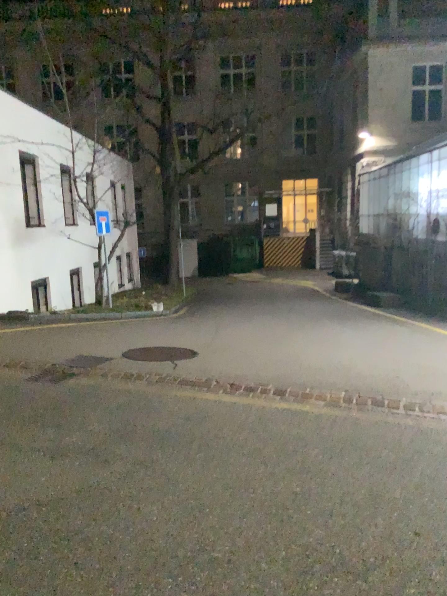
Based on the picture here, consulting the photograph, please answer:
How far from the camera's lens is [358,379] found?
4.99 metres

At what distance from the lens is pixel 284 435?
3.85 meters

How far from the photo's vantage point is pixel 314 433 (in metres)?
3.89

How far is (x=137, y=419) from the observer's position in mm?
4156

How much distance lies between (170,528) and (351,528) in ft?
3.21

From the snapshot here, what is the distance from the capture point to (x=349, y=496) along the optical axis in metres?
2.98

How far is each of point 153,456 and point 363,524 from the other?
149 centimetres

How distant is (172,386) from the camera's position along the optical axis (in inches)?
196

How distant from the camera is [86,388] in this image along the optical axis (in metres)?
4.86

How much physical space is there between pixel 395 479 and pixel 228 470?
1.08 metres

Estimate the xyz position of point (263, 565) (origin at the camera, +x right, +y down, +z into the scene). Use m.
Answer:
(0.20, 1.33, 2.39)

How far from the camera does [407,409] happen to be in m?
4.29

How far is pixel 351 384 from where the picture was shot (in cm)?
488

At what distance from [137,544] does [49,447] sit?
4.54 feet

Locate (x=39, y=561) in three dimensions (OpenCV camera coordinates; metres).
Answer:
(-0.89, 1.31, 2.39)

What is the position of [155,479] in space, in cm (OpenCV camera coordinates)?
(-43, 121, 316)
